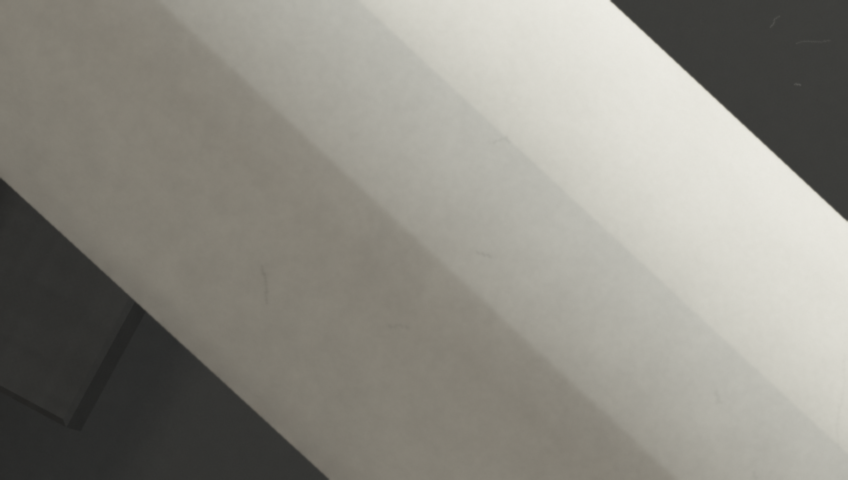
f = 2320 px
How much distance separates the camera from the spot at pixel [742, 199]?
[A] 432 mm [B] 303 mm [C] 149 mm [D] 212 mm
B

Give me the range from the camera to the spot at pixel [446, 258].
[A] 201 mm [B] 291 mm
B

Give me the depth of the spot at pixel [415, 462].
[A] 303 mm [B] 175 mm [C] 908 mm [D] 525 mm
A

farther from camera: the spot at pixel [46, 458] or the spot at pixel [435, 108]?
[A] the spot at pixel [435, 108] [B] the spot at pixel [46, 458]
B

